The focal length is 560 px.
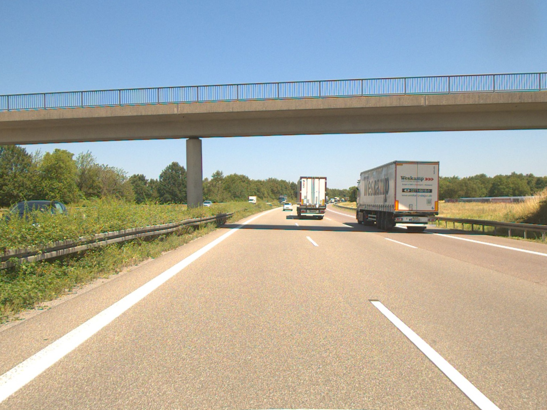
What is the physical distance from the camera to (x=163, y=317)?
7563mm

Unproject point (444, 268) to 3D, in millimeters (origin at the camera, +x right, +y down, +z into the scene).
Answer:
(4263, 1495, 14013)

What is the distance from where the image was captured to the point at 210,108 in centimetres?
3276

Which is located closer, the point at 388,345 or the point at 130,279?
the point at 388,345

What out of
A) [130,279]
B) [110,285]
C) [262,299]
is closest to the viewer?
[262,299]

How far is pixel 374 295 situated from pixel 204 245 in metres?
11.1

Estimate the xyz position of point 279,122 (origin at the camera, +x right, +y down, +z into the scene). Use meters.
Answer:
(0.37, -4.81, 34.37)

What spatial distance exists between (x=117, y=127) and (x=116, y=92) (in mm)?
2706

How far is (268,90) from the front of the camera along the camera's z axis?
32.4 metres

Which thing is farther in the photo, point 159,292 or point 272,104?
point 272,104

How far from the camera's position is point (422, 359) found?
18.4ft

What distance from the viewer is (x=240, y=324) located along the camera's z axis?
23.3 ft

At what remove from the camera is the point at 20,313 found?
300 inches

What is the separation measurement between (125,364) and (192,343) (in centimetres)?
95

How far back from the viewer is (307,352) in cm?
589

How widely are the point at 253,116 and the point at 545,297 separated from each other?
26.0 m

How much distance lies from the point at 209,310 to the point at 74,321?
1.86m

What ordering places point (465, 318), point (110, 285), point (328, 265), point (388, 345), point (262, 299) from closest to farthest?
point (388, 345) < point (465, 318) < point (262, 299) < point (110, 285) < point (328, 265)

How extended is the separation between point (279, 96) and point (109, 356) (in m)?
28.0

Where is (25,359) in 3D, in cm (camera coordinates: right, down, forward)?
(-240, 142, 552)

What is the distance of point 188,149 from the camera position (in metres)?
35.9

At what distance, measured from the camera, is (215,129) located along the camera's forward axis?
3498 centimetres

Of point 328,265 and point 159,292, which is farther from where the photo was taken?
point 328,265
